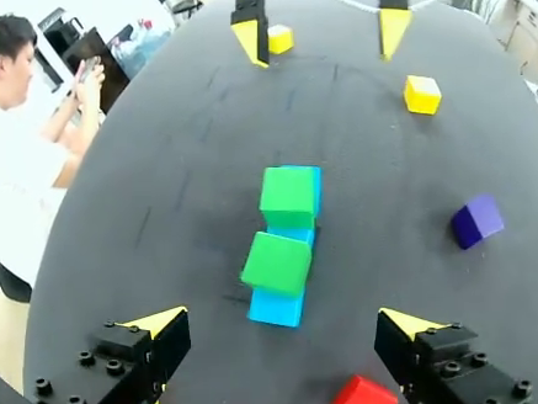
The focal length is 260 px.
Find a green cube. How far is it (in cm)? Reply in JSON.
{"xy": [276, 267], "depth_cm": 13.7}
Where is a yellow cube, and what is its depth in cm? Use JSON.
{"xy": [421, 94], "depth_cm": 21.3}
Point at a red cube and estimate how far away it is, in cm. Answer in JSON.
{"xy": [363, 403], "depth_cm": 12.3}
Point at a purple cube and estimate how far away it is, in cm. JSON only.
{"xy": [479, 218], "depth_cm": 15.5}
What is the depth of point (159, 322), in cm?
8.4
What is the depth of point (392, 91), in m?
0.256
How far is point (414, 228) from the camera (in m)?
0.192
